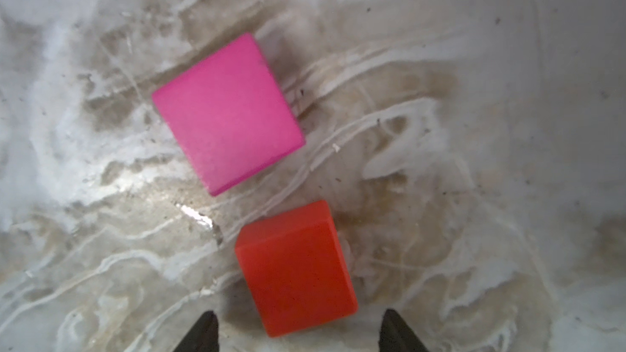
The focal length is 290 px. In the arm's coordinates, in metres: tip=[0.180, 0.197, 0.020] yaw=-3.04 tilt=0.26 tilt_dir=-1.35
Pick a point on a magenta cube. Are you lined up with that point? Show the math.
Magenta cube: at (222, 106)
Where the gripper would land: (296, 327)
Gap right in the picture ≈ -0.018 m
Gap up in the picture ≈ 0.067 m
Picture right, in the arm's axes = (cos(yaw), sin(yaw)) = (cos(-3.04), sin(-3.04)) = (-0.995, -0.101)
Picture up, in the arm's axes = (-sin(yaw), cos(yaw)) = (0.101, -0.995)
Move = gap right × picture right + gap up × picture up = -0.018 × (-0.995, -0.101) + 0.067 × (0.101, -0.995) = (0.025, -0.065) m
Goal = tip + move = (0.180, 0.197) + (0.025, -0.065) = (0.205, 0.132) m
Length of the move = √(0.025² + (-0.065)²) = 0.070 m
Lined up (within 0.02 m)? 0.070 ≥ 0.02, so no
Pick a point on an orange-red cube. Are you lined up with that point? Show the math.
Orange-red cube: at (287, 247)
Where the gripper would land: (296, 327)
Gap right in the picture ≈ -0.002 m
Gap up in the picture ≈ 0.029 m
Picture right, in the arm's axes = (cos(yaw), sin(yaw)) = (cos(-3.04), sin(-3.04)) = (-0.995, -0.101)
Picture up, in the arm's axes = (-sin(yaw), cos(yaw)) = (0.101, -0.995)
Move = gap right × picture right + gap up × picture up = -0.002 × (-0.995, -0.101) + 0.029 × (0.101, -0.995) = (0.005, -0.029) m
Goal = tip + move = (0.180, 0.197) + (0.005, -0.029) = (0.185, 0.168) m
Length of the move = √(0.005² + (-0.029)²) = 0.029 m
Lined up (within 0.02 m)? 0.029 ≥ 0.02, so no
